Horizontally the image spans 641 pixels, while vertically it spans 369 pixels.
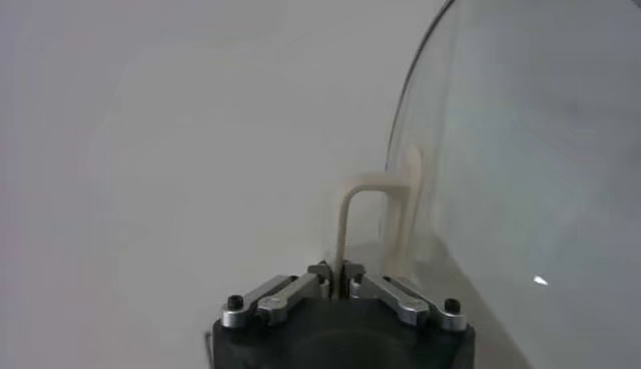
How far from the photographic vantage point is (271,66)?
51.0 centimetres

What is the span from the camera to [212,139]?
534 mm

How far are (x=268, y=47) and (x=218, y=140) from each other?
0.545 feet

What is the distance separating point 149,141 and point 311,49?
0.953 ft

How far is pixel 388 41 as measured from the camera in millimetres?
502

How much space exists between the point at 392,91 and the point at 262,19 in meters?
0.226

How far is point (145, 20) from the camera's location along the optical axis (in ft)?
1.544

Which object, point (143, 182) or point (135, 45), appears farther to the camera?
point (143, 182)

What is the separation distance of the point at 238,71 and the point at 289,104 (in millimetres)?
93

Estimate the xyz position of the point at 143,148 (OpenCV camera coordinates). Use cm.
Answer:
(-27.9, -5.8, 51.3)

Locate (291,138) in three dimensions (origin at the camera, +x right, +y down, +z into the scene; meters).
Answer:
(-0.050, -0.078, 0.552)

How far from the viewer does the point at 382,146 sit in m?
0.567

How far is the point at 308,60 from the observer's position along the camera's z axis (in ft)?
1.668

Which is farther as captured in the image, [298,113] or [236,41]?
[298,113]

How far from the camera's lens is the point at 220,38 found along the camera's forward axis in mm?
489

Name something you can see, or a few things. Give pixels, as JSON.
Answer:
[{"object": "glass", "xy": [521, 180]}, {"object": "cream handle", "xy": [375, 182]}]

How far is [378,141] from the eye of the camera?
564 millimetres
